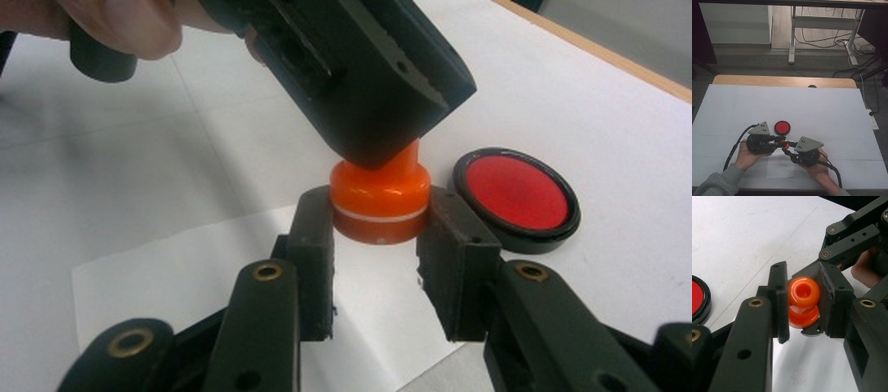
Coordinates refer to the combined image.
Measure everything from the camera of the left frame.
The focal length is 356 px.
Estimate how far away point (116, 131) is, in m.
0.204
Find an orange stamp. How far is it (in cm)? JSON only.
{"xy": [381, 200], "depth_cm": 7.3}
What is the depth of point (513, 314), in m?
0.062
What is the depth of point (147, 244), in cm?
15.8
